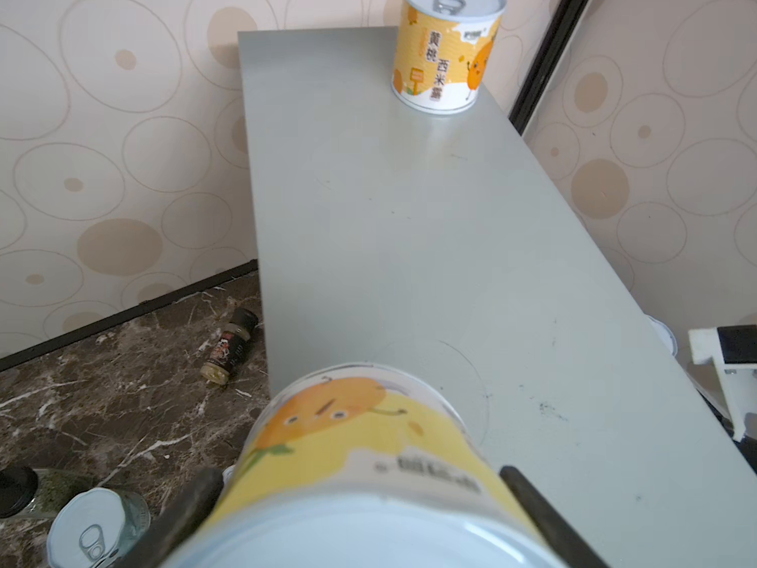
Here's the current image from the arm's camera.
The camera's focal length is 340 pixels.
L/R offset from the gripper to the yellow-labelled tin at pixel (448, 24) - 6.4 cm right.
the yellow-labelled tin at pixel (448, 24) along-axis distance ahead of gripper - 21.6 cm.
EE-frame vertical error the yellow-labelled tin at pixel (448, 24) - 13.7 cm up.
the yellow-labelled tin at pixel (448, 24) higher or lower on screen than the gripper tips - Higher.
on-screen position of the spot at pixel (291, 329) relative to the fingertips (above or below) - Above.
